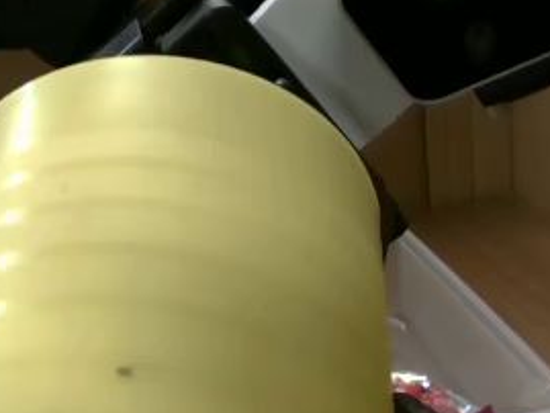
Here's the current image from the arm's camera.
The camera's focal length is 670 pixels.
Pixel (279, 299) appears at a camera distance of 77 mm.
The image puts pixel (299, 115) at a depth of 96 mm.
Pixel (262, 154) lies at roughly 87 mm from the camera.
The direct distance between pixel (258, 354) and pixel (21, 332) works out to 25 mm.
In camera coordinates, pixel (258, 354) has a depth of 72 mm.
